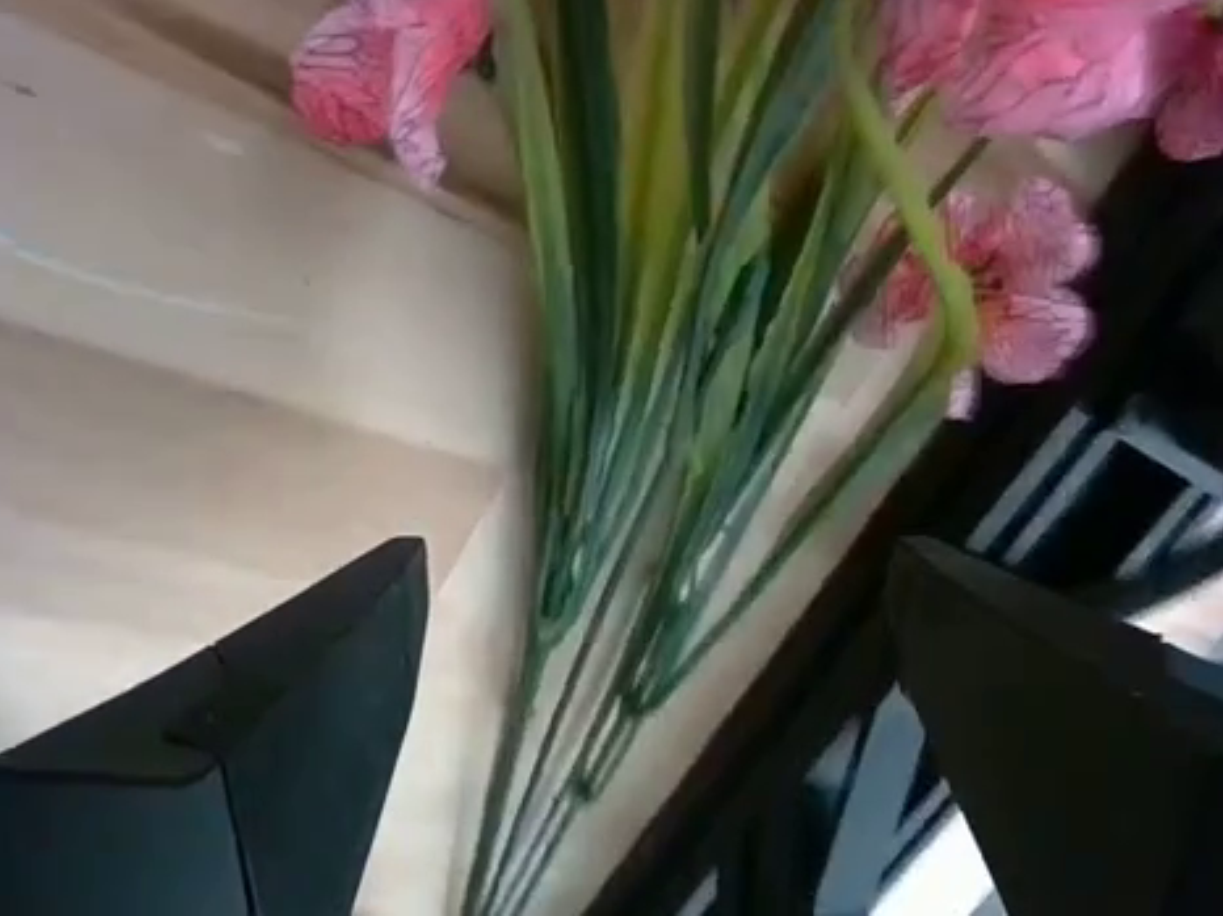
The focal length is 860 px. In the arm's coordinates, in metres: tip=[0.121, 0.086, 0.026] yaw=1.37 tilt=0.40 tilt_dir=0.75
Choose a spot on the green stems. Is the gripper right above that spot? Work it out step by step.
Green stems: at (604, 471)
Spot straight below the gripper: (612, 464)
Error right in the picture ≈ -0.001 m
Error up in the picture ≈ -0.001 m
Picture right, in the arm's axes = (cos(yaw), sin(yaw)) = (cos(1.37), sin(1.37)) = (0.199, 0.980)
Picture up, in the arm's axes = (-sin(yaw), cos(yaw)) = (-0.980, 0.199)
Move = error right × picture right + error up × picture up = -0.001 × (0.199, 0.980) + (-0.001) × (-0.980, 0.199) = (0.001, -0.001) m
Target = tip + move = (0.121, 0.086) + (0.001, -0.001) = (0.122, 0.085) m
Length of the move = √(0.001² + (-0.001)²) = 0.001 m
Lined up (within 0.02 m)? 0.001 < 0.02, so yes
